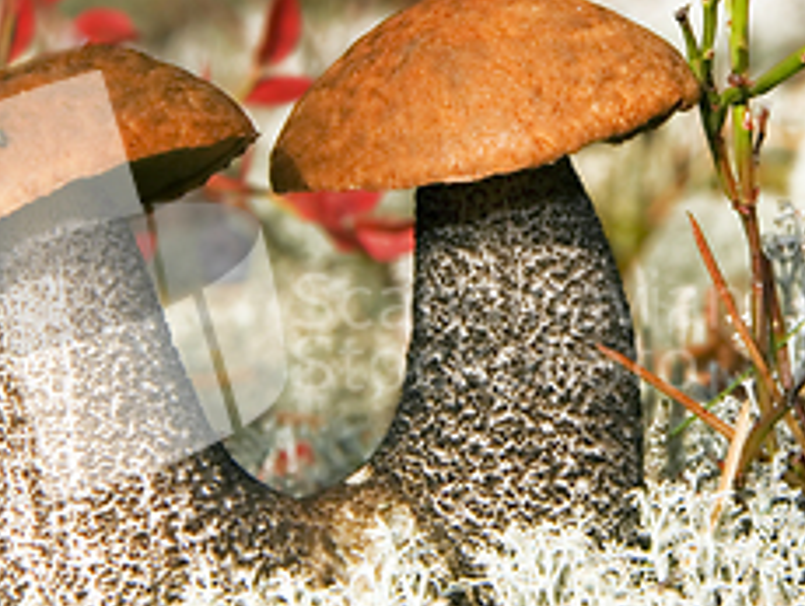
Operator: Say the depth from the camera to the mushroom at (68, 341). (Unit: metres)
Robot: Roughly 0.223 m.
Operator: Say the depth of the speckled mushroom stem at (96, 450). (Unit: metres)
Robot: Roughly 0.224 m.
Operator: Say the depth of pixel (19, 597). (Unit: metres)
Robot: Roughly 0.225 m.
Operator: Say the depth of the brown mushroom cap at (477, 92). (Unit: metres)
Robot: Roughly 0.200 m.
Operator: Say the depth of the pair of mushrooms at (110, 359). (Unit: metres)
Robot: Roughly 0.225 m.
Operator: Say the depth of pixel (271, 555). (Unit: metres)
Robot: Roughly 0.230 m.
